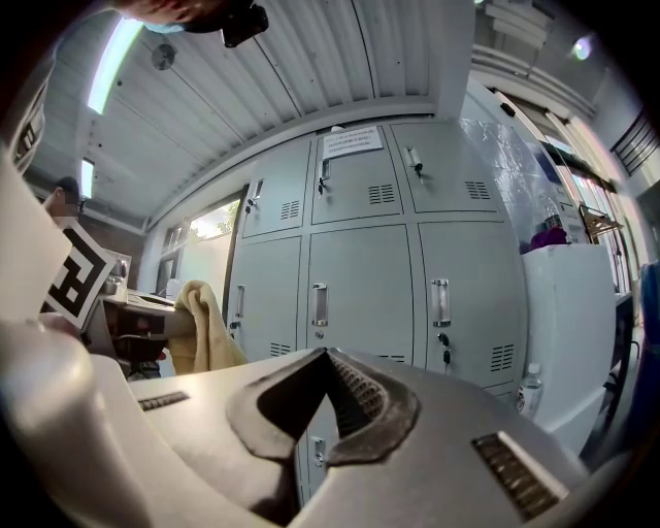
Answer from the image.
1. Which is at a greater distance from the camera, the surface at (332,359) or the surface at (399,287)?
the surface at (399,287)
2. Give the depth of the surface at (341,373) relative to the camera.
3.4 inches
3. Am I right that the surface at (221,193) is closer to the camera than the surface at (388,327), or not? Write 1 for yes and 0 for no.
0
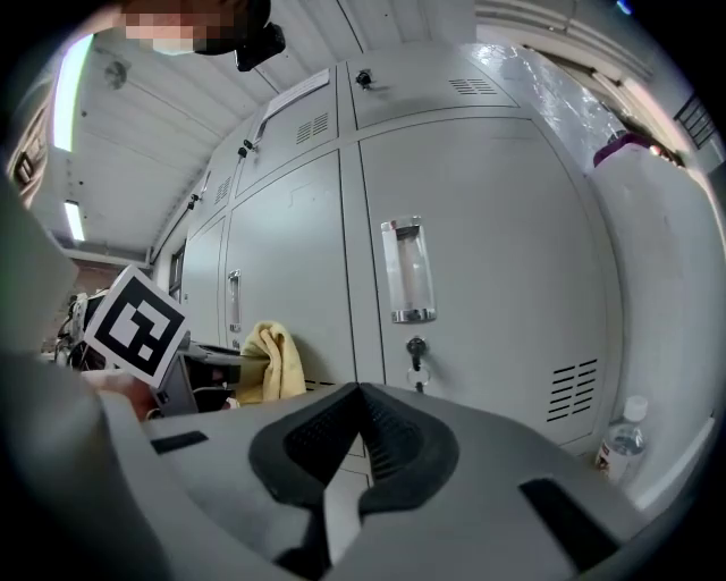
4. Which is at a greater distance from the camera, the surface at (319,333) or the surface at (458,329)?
the surface at (319,333)
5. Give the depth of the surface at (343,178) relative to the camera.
7.8 inches
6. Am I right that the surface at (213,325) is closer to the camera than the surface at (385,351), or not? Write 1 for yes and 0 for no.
0
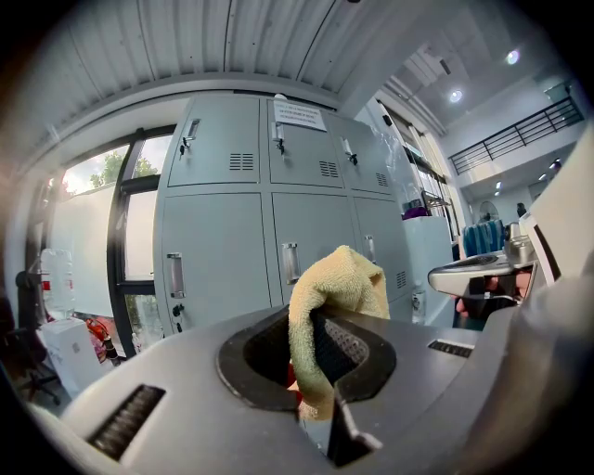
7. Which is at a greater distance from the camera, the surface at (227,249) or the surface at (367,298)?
the surface at (227,249)
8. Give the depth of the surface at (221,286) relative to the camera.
11.7 inches
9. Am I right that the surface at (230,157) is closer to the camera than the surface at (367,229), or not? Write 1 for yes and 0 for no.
1
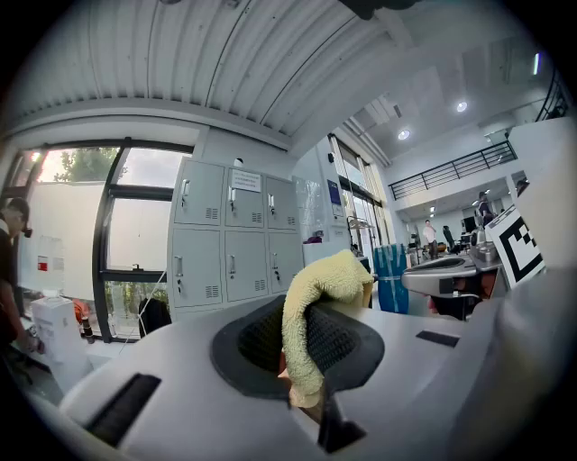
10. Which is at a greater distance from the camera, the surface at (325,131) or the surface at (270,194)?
the surface at (325,131)
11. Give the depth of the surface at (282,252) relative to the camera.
38.2 inches
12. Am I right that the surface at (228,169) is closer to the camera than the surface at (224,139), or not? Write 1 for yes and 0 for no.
1
